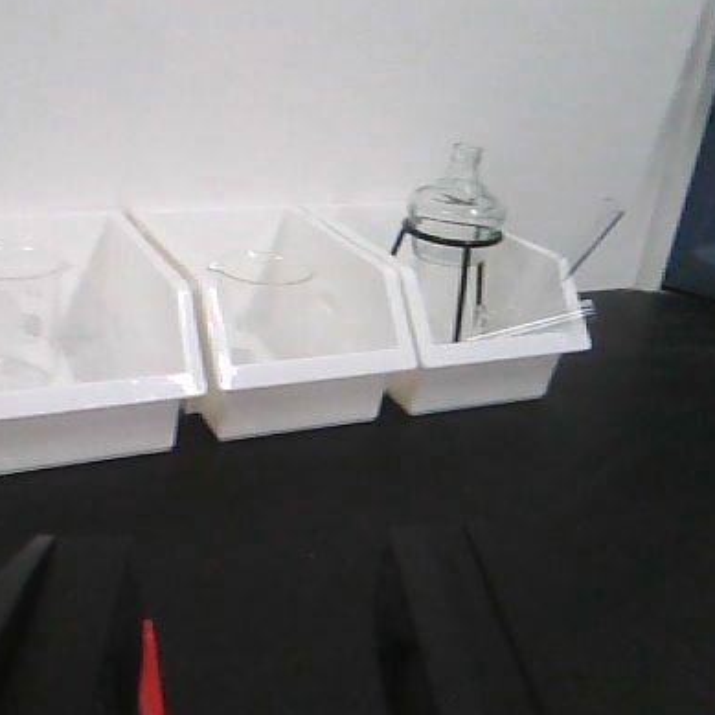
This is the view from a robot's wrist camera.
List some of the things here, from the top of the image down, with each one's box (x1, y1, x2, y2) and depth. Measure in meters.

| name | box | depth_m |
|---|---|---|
| metal rod | [568, 199, 625, 278] | 0.977 |
| white plastic bin | [309, 202, 590, 415] | 0.748 |
| white plastic bin | [132, 208, 415, 439] | 0.665 |

